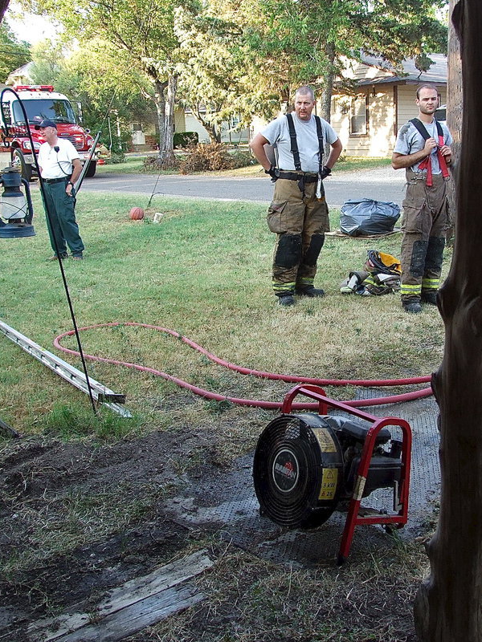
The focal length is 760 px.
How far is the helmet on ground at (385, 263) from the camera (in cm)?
794.9
